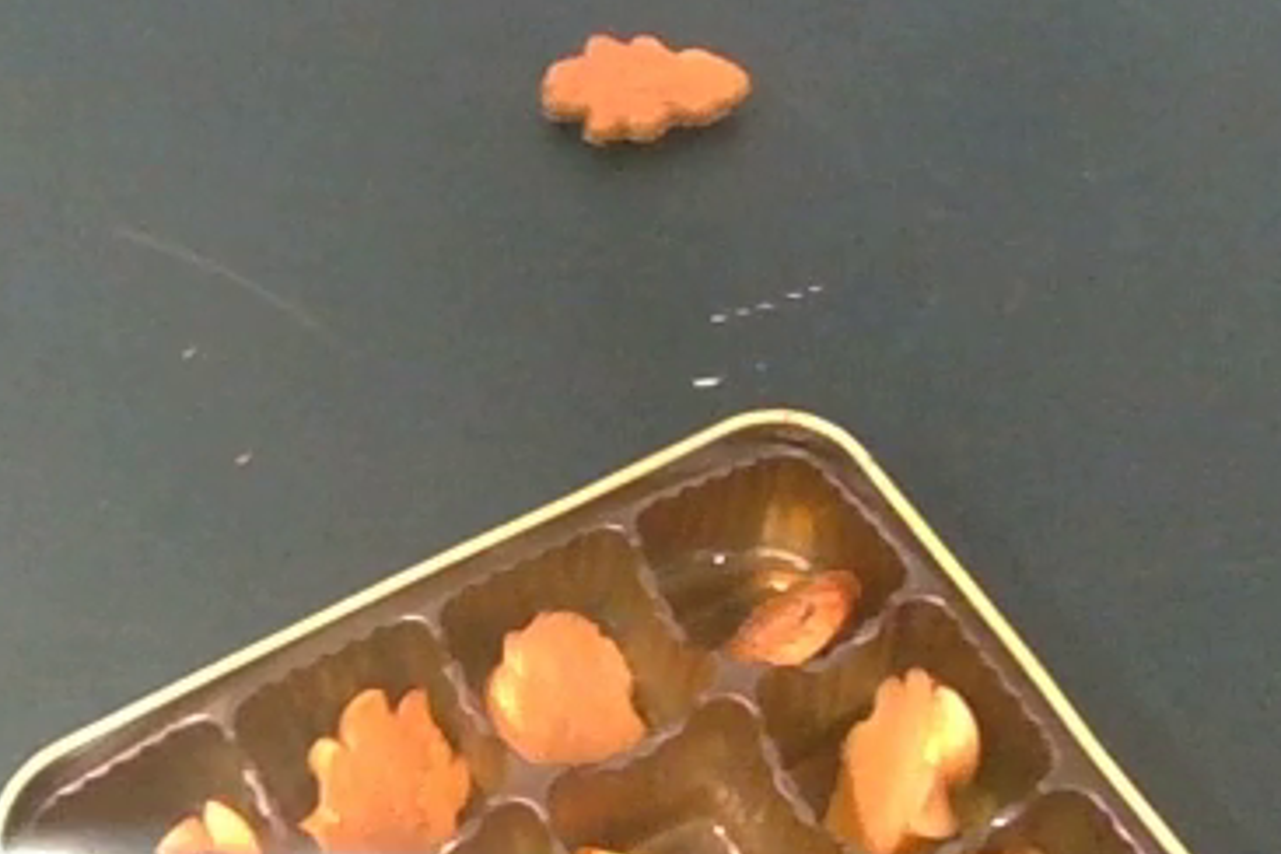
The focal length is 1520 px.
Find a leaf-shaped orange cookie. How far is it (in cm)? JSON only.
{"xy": [393, 778], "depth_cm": 28.8}
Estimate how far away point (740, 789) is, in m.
0.277
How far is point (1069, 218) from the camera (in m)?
0.395
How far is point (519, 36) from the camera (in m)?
0.454
